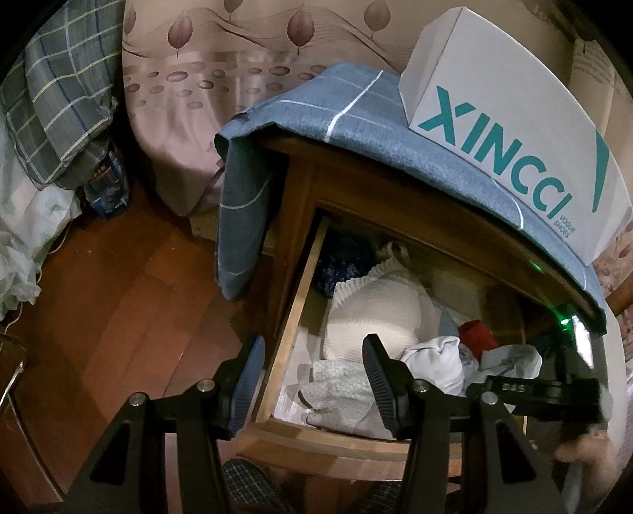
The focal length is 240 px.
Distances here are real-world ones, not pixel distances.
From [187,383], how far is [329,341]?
1.237 ft

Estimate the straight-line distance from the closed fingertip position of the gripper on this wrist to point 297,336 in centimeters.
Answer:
15.7

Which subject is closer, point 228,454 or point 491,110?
point 491,110

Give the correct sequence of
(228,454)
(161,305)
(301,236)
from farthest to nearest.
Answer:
(161,305)
(228,454)
(301,236)

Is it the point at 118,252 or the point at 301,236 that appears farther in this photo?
the point at 118,252

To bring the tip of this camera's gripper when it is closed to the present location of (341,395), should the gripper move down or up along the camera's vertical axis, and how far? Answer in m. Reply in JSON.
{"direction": "down", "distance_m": 0.084}

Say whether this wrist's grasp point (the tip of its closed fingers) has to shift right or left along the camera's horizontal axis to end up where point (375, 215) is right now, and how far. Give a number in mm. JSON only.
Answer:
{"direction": "right", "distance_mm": 54}

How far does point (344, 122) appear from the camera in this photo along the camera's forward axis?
110 millimetres

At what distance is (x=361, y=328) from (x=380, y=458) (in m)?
0.133

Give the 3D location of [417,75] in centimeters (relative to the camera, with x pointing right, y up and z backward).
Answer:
(8.7, 16.4, -13.9)

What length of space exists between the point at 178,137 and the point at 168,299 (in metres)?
0.386

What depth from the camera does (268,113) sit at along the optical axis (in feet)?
0.367

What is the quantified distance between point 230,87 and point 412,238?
465mm

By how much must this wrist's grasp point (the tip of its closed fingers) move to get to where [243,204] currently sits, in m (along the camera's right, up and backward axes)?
(-0.054, 0.089, -0.052)

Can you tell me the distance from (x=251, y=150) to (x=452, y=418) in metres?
0.172

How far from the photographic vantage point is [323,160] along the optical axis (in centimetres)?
14.0

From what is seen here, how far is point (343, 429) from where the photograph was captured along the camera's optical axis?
19.8 cm

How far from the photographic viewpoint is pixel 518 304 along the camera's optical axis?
303mm

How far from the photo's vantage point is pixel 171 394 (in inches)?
16.06

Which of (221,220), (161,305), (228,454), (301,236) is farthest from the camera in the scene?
(161,305)

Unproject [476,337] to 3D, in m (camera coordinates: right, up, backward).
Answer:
(0.229, -0.092, -0.276)

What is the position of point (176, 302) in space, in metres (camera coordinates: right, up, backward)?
(-0.331, -0.073, -0.522)

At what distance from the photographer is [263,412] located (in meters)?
0.171

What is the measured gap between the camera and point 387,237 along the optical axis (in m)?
0.345

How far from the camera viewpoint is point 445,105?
12.1 cm

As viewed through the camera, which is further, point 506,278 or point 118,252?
point 118,252

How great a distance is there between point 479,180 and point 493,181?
61mm
